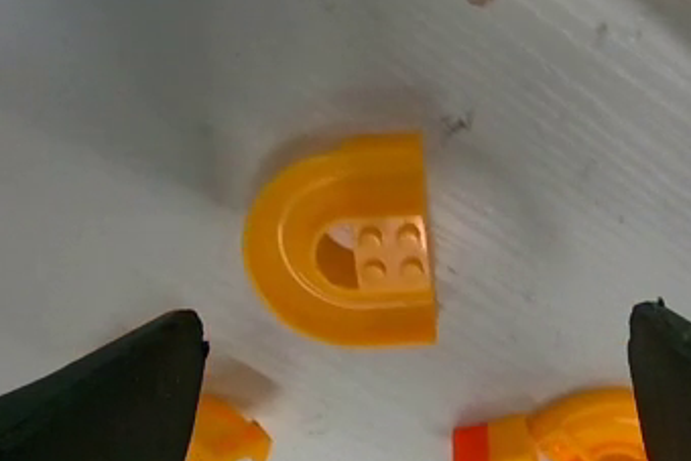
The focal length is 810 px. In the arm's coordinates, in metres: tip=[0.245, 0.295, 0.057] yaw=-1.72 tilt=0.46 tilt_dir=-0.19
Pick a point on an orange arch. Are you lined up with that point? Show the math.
Orange arch: at (348, 236)
Spot straight below the gripper: (416, 266)
Gap right in the image ≈ -0.015 m
Gap up in the image ≈ 0.006 m
Image right, in the arm's axes = (cos(yaw), sin(yaw)) = (cos(-1.72), sin(-1.72)) = (-0.149, -0.989)
Image up, in the arm's axes = (-sin(yaw), cos(yaw)) = (0.989, -0.149)
Move = gap right · image right + gap up · image up = -0.015 · (-0.149, -0.989) + 0.006 · (0.989, -0.149) = (0.008, 0.014) m
Goal = tip + move = (0.245, 0.295) + (0.008, 0.014) = (0.253, 0.309) m
Length of the move = √(0.008² + 0.014²) = 0.016 m
Lined up (within 0.02 m)? 0.016 < 0.02, so yes
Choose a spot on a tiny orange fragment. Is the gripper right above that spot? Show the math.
Tiny orange fragment: at (226, 439)
Spot straight below the gripper: (416, 266)
Gap right in the image ≈ -0.046 m
Gap up in the image ≈ -0.042 m
Image right, in the arm's axes = (cos(yaw), sin(yaw)) = (cos(-1.72), sin(-1.72)) = (-0.149, -0.989)
Image up, in the arm's axes = (-sin(yaw), cos(yaw)) = (0.989, -0.149)
Move = gap right · image right + gap up · image up = -0.046 · (-0.149, -0.989) + (-0.042) · (0.989, -0.149) = (-0.035, 0.052) m
Goal = tip + move = (0.245, 0.295) + (-0.035, 0.052) = (0.210, 0.347) m
Length of the move = √((-0.035)² + 0.052²) = 0.063 m
Lined up (within 0.02 m)? 0.063 ≥ 0.02, so no
